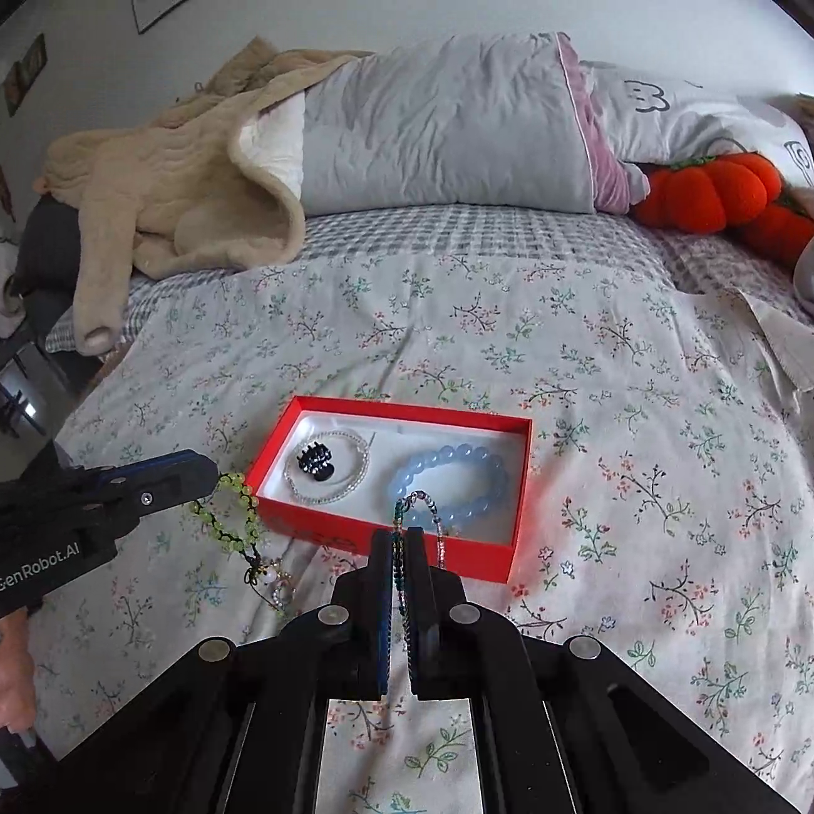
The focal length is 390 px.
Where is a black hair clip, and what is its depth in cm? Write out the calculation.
Pixel: (314, 462)
Edges: (305, 449), (331, 475)
Apparent span = sqrt((331 - 305)^2 + (475 - 449)^2) = 37 px
True span ≈ 2.6 cm
Depth = focal length * true span / apparent span = 390 * 2.6 / 37 = 27.4 cm
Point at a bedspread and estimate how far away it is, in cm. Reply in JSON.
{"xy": [679, 439], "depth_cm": 26.0}
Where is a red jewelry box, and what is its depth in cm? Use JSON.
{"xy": [481, 560], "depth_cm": 20.8}
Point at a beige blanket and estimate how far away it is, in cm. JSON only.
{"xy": [166, 188], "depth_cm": 70.0}
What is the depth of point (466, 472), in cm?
24.1
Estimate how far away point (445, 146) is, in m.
0.53
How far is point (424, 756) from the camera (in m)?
0.16
